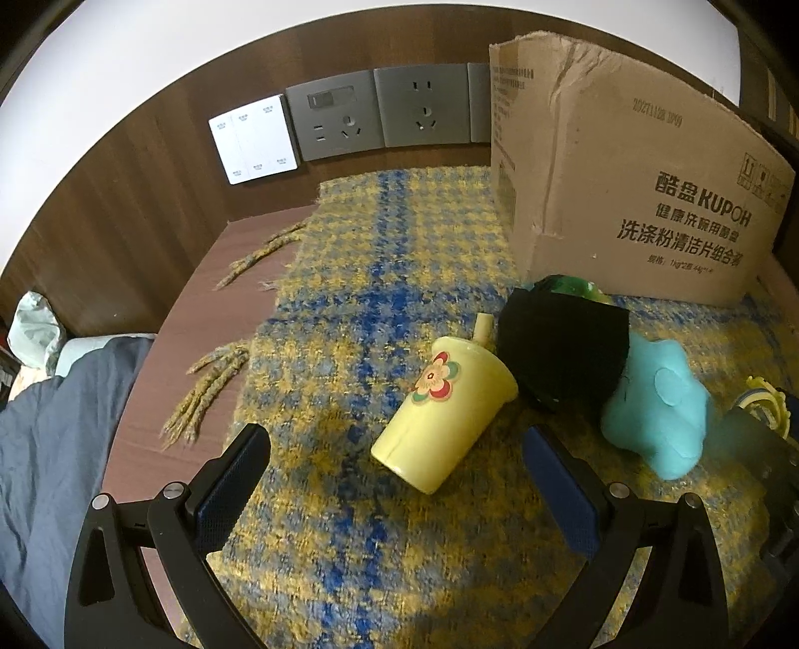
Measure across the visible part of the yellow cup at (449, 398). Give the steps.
Real size ~ 5.7 cm
Opposite edges: (389, 469), (490, 351)
Apparent size = sqrt((490 - 389)**2 + (469 - 351)**2) = 155 px
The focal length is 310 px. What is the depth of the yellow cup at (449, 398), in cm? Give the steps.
Depth = focal length * real size / apparent size = 310 * 5.7 / 155 = 11.4 cm
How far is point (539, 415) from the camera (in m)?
0.130
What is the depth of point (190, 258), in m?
0.373
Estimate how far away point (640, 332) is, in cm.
14.7
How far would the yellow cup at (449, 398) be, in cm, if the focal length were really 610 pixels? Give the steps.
Depth = focal length * real size / apparent size = 610 * 5.7 / 155 = 22.4 cm
